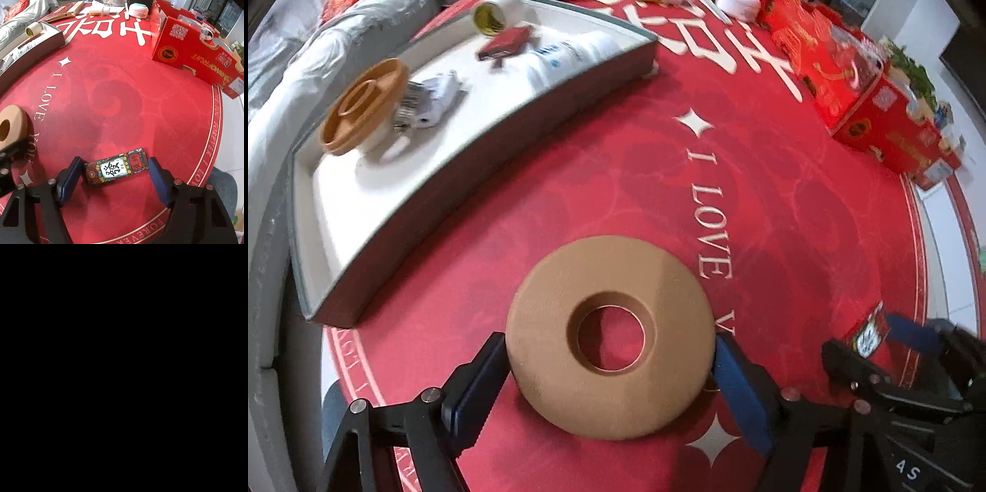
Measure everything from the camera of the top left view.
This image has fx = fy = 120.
Depth reading at the colourful patterned rectangular box at column 116, row 169?
A. 6 inches
B. 4 inches
B

Figure out whether the spot at column 130, row 167 or the spot at column 121, row 121 is nearer the camera.
A. the spot at column 130, row 167
B. the spot at column 121, row 121
A

For this image, determine the depth of the spot at column 177, row 103.
A. 6 inches
B. 11 inches
A

The spot at column 107, row 41 — depth?
A. 13 inches
B. 7 inches
B

What's the as-the-crow-flies distance from the spot at column 121, row 121 to the colourful patterned rectangular box at column 116, row 169, in inches?
2 inches

How far away from the viewer does the spot at column 62, row 176 sit?
A. 3 inches
B. 6 inches
A

